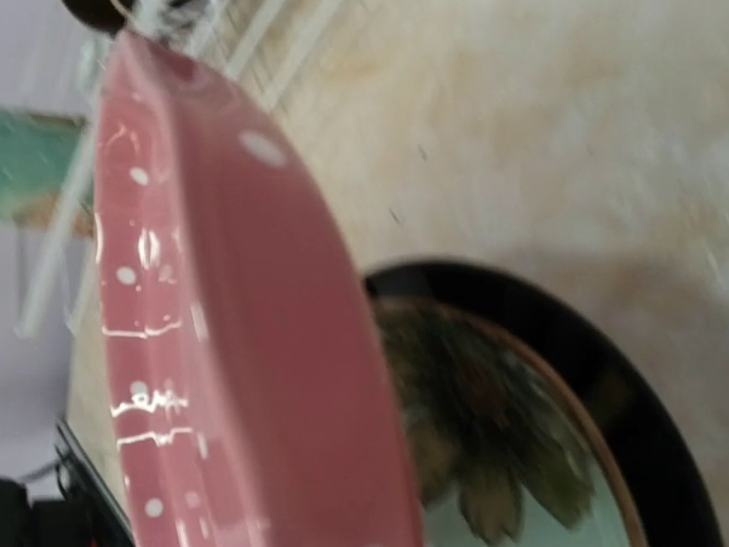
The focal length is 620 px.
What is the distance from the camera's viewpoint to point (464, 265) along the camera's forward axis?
191 millimetres

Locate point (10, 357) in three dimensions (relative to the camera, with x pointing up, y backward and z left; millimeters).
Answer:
(-106, -702, 442)

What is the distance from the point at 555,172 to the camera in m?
0.217

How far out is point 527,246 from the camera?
0.734 ft

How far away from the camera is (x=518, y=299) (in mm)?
174

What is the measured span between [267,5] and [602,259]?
1.028ft

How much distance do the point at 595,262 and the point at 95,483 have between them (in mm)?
590

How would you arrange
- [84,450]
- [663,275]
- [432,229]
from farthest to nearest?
[84,450] → [432,229] → [663,275]

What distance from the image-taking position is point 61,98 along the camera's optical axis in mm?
704

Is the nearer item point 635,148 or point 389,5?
point 635,148

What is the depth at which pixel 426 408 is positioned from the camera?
0.210 meters

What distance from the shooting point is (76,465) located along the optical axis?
2.142 ft

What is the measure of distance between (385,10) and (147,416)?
0.226 m

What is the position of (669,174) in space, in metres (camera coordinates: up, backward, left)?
(0.031, -0.183, -0.096)

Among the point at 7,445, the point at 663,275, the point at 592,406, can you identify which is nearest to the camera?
the point at 592,406

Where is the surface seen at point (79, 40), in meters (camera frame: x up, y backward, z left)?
(0.294, -0.707, 0.359)

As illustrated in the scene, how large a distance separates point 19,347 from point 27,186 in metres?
0.447

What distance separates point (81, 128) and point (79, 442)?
44.9cm

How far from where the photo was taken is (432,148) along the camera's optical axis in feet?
0.877

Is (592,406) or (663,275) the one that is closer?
(592,406)

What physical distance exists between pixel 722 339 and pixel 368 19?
23.7 cm

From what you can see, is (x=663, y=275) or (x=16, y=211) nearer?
(x=663, y=275)

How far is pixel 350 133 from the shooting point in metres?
0.316
